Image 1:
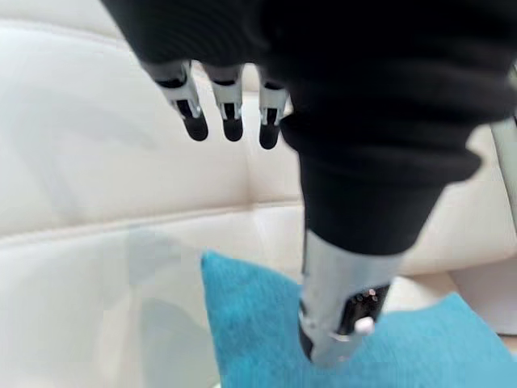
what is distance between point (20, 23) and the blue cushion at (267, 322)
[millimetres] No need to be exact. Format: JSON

{"value_mm": 314}

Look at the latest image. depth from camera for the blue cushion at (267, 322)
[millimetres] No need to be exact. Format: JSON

{"value_mm": 143}

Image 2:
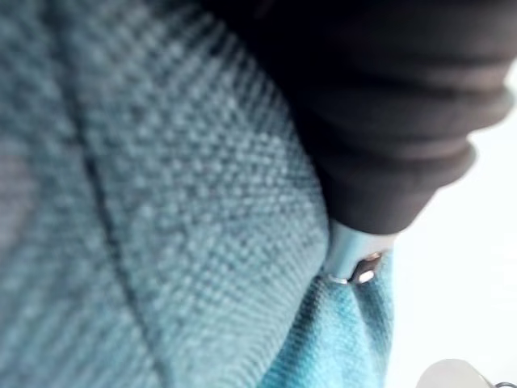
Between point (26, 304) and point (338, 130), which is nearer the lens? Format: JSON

{"value": "point (26, 304)"}

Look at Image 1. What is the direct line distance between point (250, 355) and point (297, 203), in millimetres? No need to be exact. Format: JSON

{"value_mm": 283}

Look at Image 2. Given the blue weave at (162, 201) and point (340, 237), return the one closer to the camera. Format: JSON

{"value": "blue weave at (162, 201)"}

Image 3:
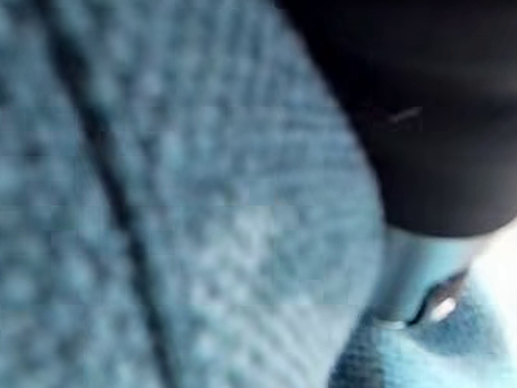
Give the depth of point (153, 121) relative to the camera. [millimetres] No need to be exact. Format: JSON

{"value_mm": 42}

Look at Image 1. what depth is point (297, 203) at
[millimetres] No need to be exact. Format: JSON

{"value_mm": 399}

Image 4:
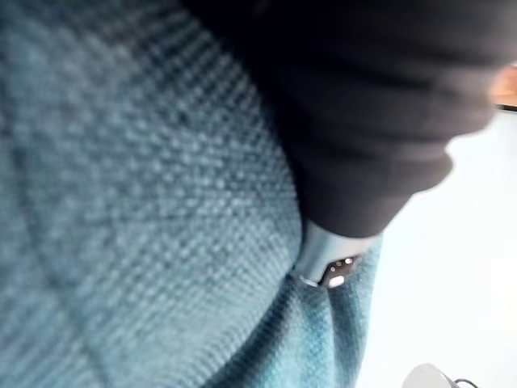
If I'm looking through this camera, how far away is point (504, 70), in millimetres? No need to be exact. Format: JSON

{"value_mm": 41}

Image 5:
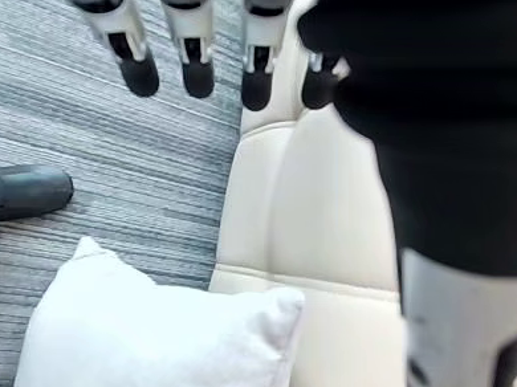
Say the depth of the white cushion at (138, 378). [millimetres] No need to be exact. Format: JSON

{"value_mm": 295}

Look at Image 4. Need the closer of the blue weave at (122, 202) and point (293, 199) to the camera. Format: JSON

{"value": "blue weave at (122, 202)"}

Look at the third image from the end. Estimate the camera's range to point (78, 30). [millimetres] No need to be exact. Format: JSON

{"value_mm": 32}

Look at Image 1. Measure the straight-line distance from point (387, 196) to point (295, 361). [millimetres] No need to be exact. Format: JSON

{"value_mm": 120}

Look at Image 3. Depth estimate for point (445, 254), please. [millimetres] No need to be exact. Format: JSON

{"value_mm": 91}

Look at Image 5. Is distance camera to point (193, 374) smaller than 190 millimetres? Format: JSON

{"value": false}

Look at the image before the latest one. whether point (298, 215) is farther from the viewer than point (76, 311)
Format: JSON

{"value": true}

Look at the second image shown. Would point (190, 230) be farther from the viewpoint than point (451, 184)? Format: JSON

{"value": false}

